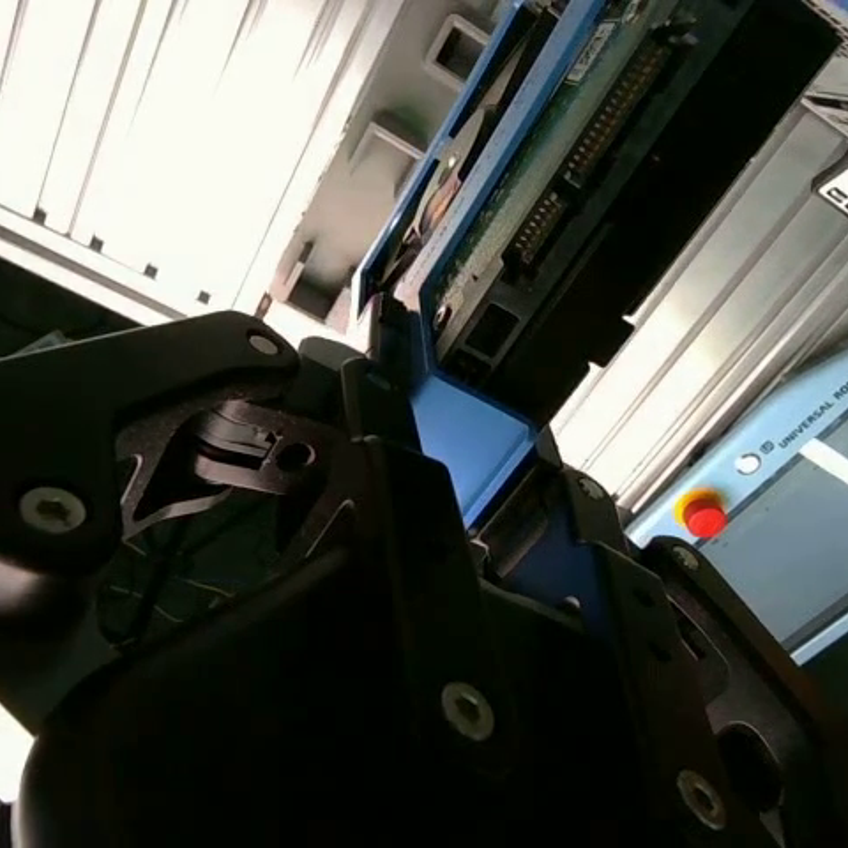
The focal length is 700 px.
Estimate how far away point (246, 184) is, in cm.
45.6
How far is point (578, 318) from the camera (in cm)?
12.4
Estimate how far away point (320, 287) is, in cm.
48.0
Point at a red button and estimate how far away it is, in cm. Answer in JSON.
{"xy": [704, 516], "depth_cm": 51.5}
